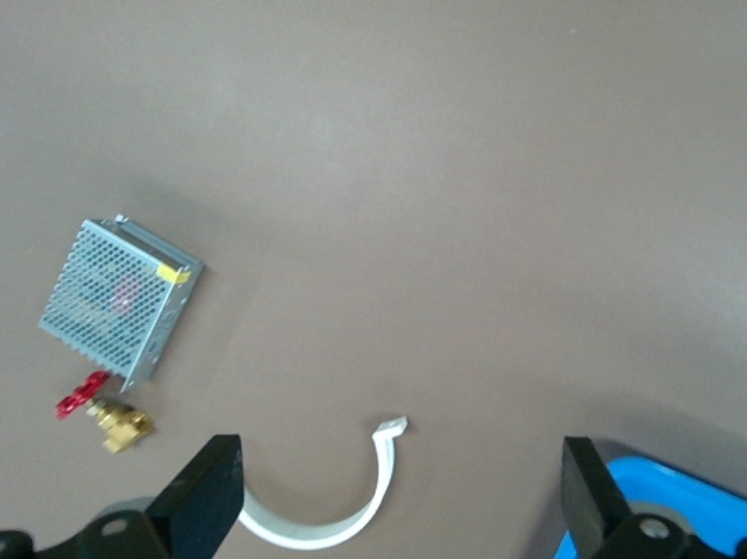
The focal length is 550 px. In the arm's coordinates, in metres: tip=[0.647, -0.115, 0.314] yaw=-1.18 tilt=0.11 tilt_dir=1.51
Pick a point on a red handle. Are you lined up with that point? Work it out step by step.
Red handle: at (84, 394)
Where the gripper would land: (461, 317)
Offset right in the image: about -0.340 m
Offset up in the image: about -0.064 m
Image right, in the arm's axes = (cos(yaw), sin(yaw)) = (cos(-1.18), sin(-1.18)) = (0.381, -0.925)
Image up, in the arm's axes = (-sin(yaw), cos(yaw)) = (0.925, 0.381)
Move = offset right * image right + offset up * image up = -0.340 * (0.381, -0.925) + (-0.064) * (0.925, 0.381) = (-0.189, 0.290) m
Target = tip + move = (0.647, -0.115) + (-0.189, 0.290) = (0.458, 0.175) m
Length of the move = sqrt((-0.189)^2 + 0.290^2) = 0.346 m
Lined up (within 0.02 m)? 0.346 >= 0.02, so no
